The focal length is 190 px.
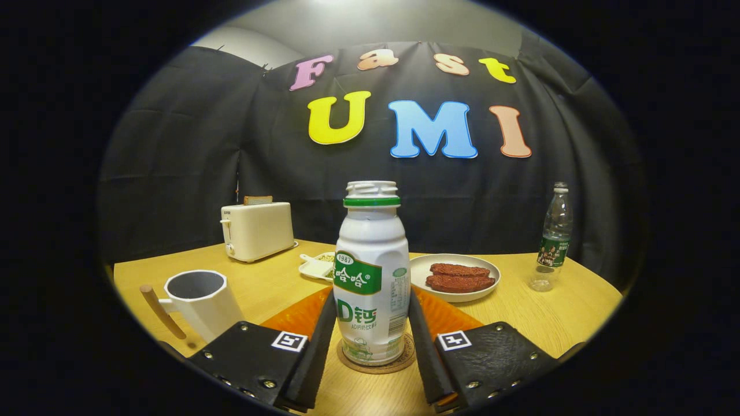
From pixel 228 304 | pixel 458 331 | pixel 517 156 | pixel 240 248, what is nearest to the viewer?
pixel 458 331

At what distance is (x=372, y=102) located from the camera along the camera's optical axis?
2.243 feet

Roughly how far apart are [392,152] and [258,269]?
63.9 cm

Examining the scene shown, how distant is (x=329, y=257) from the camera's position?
1.550 ft

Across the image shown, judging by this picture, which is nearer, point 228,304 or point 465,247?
point 228,304

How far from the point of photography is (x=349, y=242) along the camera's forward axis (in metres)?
0.110

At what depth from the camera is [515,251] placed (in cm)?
61.6

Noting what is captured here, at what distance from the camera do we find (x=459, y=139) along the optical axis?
0.622 metres

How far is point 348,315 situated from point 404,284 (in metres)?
0.046

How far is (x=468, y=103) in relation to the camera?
0.587 meters

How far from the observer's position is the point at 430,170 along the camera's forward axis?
66.5 cm

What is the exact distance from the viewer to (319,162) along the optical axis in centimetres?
77.4

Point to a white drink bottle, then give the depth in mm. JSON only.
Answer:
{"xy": [372, 277], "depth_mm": 104}

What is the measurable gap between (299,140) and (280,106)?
345 millimetres

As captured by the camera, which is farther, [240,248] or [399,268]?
[240,248]

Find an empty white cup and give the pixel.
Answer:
[200, 303]

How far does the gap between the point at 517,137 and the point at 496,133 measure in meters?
0.111

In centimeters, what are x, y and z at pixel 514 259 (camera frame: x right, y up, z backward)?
(41.0, -14.9, -42.7)

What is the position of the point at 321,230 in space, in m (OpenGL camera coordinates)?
(-0.232, -0.078, -0.811)

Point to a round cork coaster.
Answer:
(378, 369)
